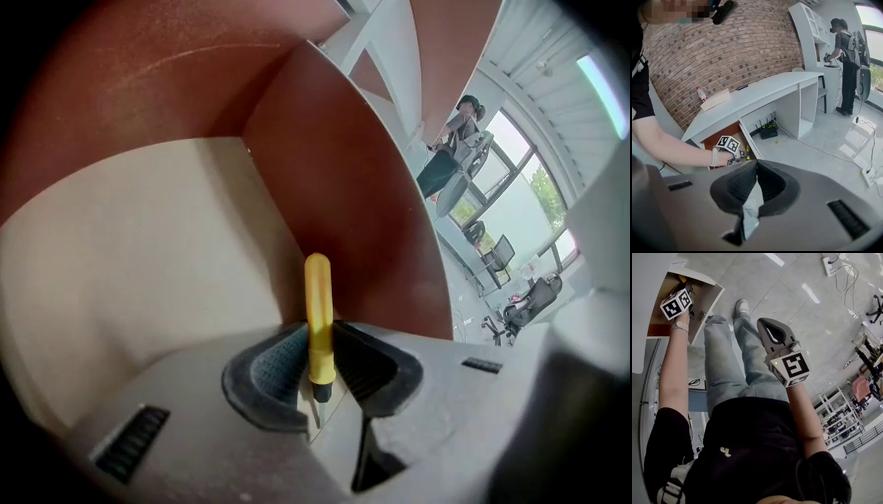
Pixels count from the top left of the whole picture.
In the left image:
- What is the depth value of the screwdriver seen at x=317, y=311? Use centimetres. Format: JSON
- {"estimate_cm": 10.2}
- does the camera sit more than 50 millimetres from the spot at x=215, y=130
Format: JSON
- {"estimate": true}
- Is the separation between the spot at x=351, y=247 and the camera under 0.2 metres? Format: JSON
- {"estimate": true}
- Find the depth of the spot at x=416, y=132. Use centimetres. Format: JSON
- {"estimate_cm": 37.5}
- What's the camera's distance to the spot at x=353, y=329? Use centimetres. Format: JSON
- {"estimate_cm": 8.9}
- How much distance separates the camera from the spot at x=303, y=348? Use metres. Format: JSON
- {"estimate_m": 0.094}
